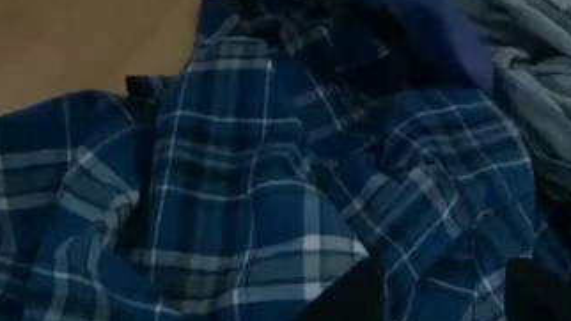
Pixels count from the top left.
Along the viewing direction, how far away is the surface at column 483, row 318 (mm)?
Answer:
219
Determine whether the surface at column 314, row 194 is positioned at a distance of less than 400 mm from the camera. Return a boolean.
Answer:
true
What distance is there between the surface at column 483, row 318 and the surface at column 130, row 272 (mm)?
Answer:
134
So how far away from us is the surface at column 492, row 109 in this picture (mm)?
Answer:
273
